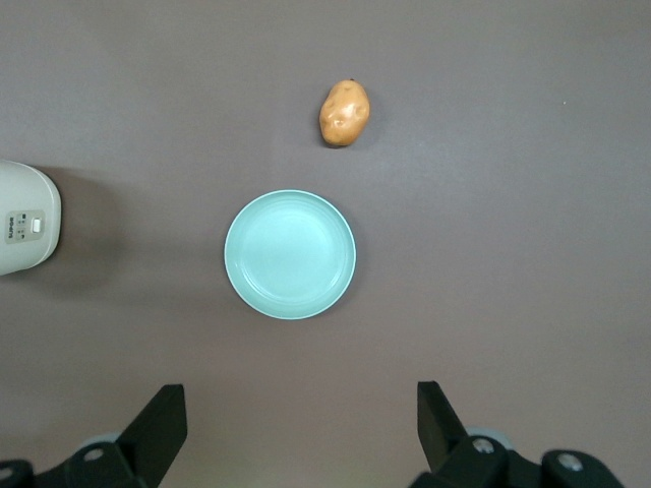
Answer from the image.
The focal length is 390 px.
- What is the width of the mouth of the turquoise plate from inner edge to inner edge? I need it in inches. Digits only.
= 7.2
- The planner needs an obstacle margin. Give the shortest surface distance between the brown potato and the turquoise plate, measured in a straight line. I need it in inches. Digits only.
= 3.0
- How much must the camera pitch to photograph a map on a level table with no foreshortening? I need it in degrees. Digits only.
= 7
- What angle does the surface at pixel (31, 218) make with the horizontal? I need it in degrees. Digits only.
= 88
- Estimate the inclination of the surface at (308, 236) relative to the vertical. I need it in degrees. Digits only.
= 89
